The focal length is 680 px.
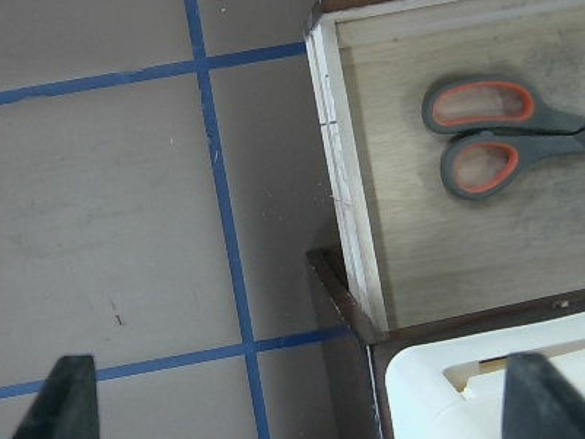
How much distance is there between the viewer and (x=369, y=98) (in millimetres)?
430

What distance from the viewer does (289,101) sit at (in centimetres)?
54.0

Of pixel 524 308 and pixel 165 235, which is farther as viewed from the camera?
pixel 165 235

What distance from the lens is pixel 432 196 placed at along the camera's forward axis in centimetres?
43.9

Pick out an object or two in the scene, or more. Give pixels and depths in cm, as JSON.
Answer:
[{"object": "drawer", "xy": [334, 169], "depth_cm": 41.4}, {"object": "scissors", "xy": [502, 131], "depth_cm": 43.5}]

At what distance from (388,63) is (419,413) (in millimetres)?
220

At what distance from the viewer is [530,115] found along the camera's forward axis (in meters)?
0.43

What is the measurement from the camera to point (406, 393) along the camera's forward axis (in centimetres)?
33.0

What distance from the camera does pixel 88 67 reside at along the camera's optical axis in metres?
0.52

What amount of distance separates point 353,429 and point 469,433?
21.2cm

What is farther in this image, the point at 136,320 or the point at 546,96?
the point at 136,320

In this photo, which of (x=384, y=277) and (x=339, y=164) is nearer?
(x=339, y=164)

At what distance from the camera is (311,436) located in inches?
23.34

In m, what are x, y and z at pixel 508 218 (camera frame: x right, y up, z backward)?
(0.137, 0.001, -0.445)

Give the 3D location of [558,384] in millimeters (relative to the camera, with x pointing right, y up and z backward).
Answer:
(48, -30, -128)

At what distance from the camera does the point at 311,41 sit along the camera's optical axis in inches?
16.19

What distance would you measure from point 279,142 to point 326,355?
0.573ft

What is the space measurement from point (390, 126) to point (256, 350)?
23.9 cm
